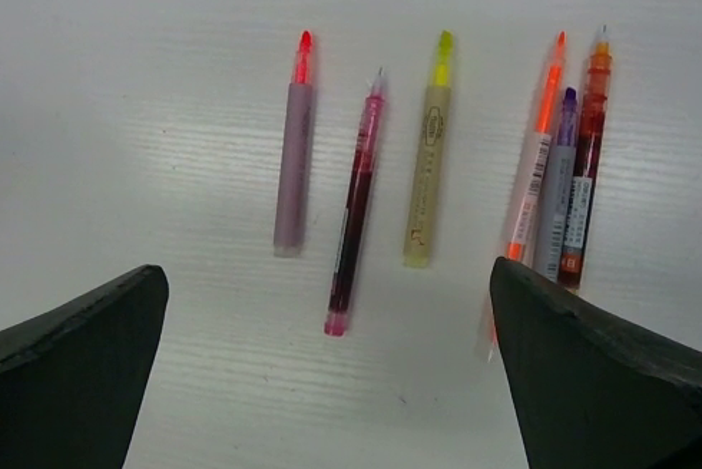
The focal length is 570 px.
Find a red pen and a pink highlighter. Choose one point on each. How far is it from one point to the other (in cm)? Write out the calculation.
Red pen: pixel (367, 139), depth ≈ 25.6 cm
Pink highlighter: pixel (301, 96), depth ≈ 26.3 cm
Difference in the image plane ≈ 3.7 cm
Depth difference = 26.3 - 25.6 = 0.7 cm
Distance = √(difference in the image plane² + depth difference²) = √(3.7² + 0.7²) = 3.8 cm
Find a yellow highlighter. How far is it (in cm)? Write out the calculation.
Location: (421, 220)
Edges: (415, 265), (448, 32)
Size in the image = √((448 - 415)² + (265 - 32)²) = 235 px
True size ≈ 10.5 cm
Distance from the camera = focal length · true size / size in the image = 570 · 10.5 / 235 = 25.5 cm
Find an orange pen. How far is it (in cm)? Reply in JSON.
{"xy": [526, 191], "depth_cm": 24.7}
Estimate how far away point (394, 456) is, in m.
0.26
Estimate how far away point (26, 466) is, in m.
0.09
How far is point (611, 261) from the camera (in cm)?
24.1
